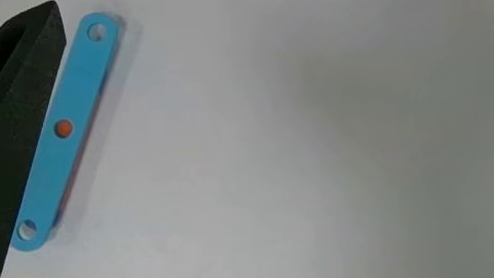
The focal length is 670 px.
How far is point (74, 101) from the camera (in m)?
0.328
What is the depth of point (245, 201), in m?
0.326
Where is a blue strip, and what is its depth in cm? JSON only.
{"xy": [71, 111], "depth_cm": 32.8}
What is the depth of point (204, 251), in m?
0.322
